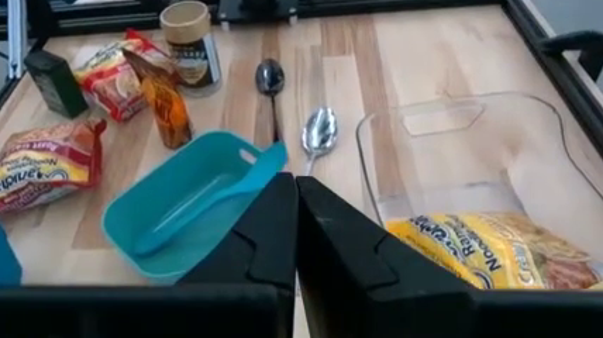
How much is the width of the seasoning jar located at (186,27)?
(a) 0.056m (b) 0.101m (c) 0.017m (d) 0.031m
a
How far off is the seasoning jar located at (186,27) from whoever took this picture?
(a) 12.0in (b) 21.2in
b
